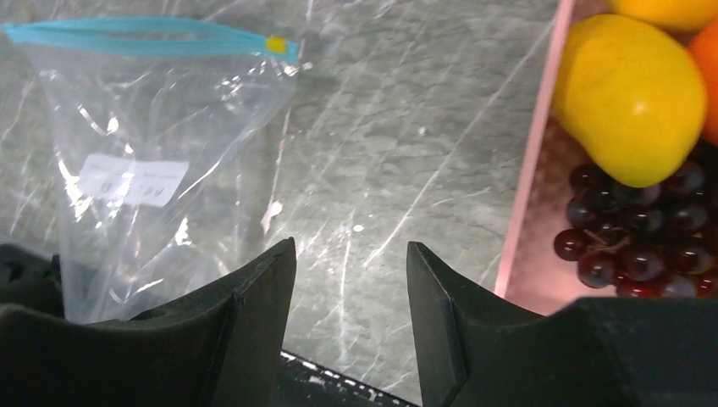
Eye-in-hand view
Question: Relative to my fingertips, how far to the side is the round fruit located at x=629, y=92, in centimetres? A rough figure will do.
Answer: Estimate: 13 centimetres right.

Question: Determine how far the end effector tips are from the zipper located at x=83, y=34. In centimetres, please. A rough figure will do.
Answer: approx 31 centimetres

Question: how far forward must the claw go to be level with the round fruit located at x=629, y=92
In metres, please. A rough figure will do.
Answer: Still 0.06 metres.

